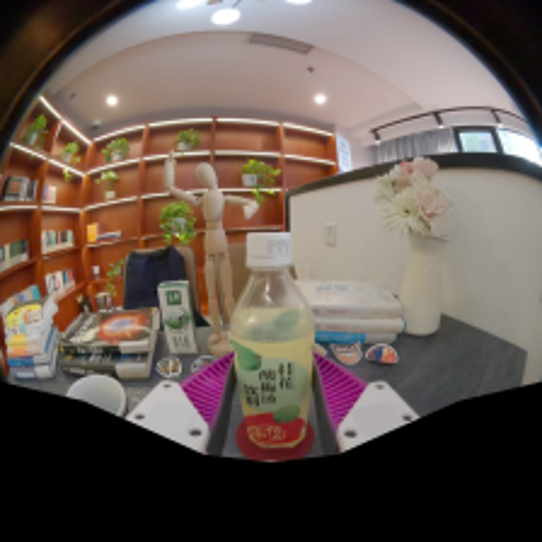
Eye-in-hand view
Euclidean the spot at pixel (158,199)–the spot at pixel (359,267) (m)	2.17
viewer distance to the spot at pixel (158,199) (m)	2.01
camera range to the spot at pixel (199,240) (m)	2.22
the spot at pixel (158,223) depth estimate (m)	2.07
the spot at pixel (356,231)-to-spot at pixel (248,127) depth gap (m)	1.37
depth to the spot at pixel (359,267) (m)	0.76
depth at the spot at pixel (332,356) (m)	0.33
the spot at pixel (199,240) distance from the spot at pixel (332,356) (m)	2.14
